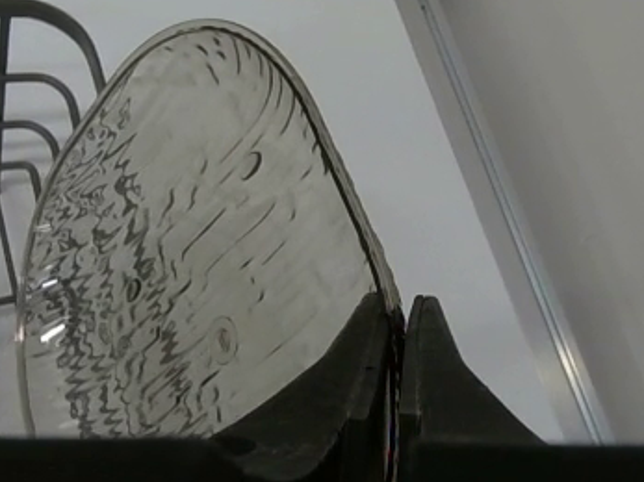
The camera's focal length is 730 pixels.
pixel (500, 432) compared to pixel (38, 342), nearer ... pixel (500, 432)
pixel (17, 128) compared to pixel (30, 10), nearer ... pixel (30, 10)
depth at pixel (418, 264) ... 42.3 cm
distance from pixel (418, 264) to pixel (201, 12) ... 19.2 cm
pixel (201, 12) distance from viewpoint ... 43.0 cm
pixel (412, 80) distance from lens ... 47.0 cm
